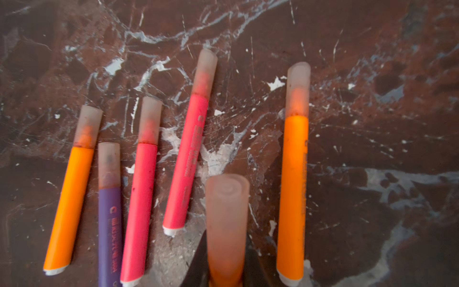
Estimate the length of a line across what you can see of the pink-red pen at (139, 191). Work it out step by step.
Real size ≈ 1.6 cm
Opposite edges: (131, 191), (152, 193)
Apparent size = √((152 − 131)² + (193 − 191)²) = 21 px
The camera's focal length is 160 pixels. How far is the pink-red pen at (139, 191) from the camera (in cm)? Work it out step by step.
Distance from the camera = focal length × real size / apparent size = 160 × 1.6 / 21 = 12.2 cm
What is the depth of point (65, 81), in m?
0.17
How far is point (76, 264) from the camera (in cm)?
14.1
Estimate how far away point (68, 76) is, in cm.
17.2
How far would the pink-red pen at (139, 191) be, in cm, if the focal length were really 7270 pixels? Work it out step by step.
Distance from the camera = focal length × real size / apparent size = 7270 × 1.6 / 21 = 553.9 cm
